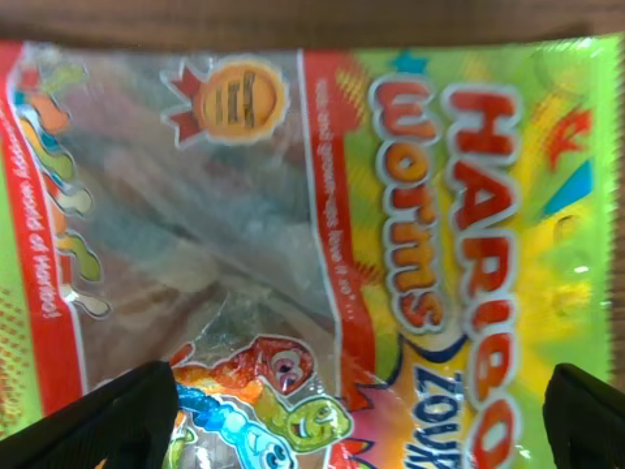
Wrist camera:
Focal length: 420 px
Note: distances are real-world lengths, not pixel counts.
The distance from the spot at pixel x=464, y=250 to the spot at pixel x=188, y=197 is 8.3 centimetres.
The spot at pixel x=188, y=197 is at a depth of 12.5 centimetres.
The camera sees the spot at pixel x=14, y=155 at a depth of 12.3 centimetres.
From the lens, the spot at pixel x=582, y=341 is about 12.8 centimetres away.
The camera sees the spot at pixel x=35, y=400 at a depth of 12.8 centimetres.
